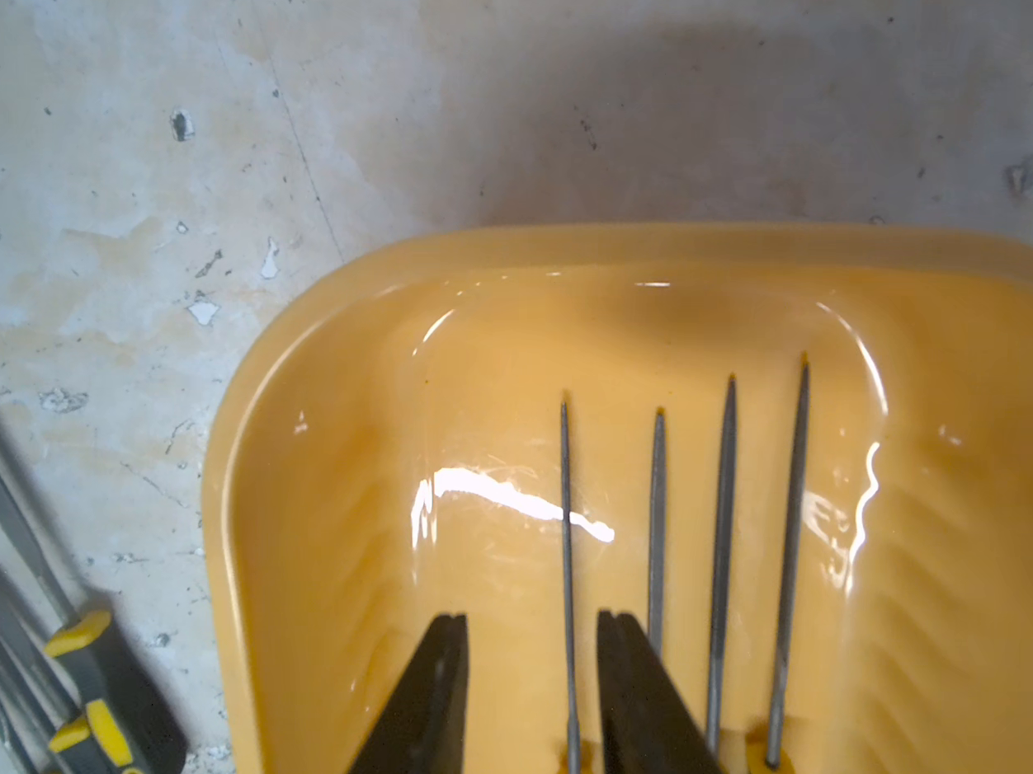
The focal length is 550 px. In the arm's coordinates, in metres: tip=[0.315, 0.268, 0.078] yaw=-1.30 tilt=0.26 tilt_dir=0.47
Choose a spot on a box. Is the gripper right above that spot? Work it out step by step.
Box: pixel (353, 491)
Where the gripper would land: (529, 471)
Offset right in the picture ≈ -0.046 m
Offset up in the picture ≈ 0.000 m
Picture right, in the arm's axes = (cos(yaw), sin(yaw)) = (cos(-1.30), sin(-1.30)) = (0.267, -0.964)
Picture up, in the arm's axes = (-sin(yaw), cos(yaw)) = (0.964, 0.267)
Move = offset right × picture right + offset up × picture up = -0.046 × (0.267, -0.964) + 0.000 × (0.964, 0.267) = (-0.012, 0.044) m
Target = tip + move = (0.315, 0.268) + (-0.012, 0.044) = (0.303, 0.312) m
Distance to move = √((-0.012)² + 0.044²) = 0.046 m
Lined up (within 0.02 m)? 0.046 ≥ 0.02, so no
